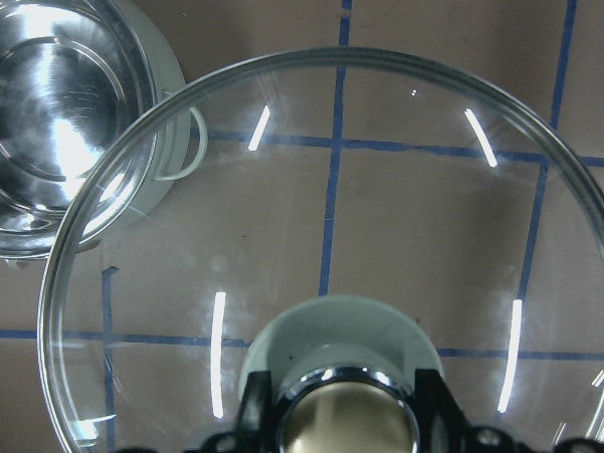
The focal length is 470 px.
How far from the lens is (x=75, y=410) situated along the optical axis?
203 mm

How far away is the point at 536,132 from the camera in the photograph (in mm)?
183

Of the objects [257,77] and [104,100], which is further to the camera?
[104,100]

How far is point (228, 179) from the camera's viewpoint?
504mm

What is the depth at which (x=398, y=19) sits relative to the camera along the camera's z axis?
1.584 ft

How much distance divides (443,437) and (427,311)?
447mm

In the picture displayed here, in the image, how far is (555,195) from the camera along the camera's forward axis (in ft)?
1.723

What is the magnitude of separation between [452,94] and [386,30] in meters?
0.331

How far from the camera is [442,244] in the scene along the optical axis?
533 millimetres

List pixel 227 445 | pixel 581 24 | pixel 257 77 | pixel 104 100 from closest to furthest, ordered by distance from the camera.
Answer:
1. pixel 227 445
2. pixel 257 77
3. pixel 104 100
4. pixel 581 24

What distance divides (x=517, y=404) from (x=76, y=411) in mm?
482

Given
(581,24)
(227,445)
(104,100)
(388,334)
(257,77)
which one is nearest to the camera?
(227,445)

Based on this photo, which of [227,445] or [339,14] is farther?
[339,14]

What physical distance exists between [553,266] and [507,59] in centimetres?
24.0

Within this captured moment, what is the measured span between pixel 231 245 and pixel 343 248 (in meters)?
0.125

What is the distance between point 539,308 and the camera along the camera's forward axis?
54.6cm

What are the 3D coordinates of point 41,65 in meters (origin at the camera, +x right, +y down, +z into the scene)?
(-0.248, -0.153, 0.447)

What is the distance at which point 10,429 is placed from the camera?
559 millimetres

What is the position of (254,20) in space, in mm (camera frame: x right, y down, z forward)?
(-48, -210, 477)

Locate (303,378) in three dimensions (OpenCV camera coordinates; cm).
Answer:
(0.0, 4.5, 13.9)

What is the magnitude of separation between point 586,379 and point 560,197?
20.8 centimetres

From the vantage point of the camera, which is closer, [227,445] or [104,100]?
[227,445]

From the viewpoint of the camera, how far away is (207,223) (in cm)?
50.8
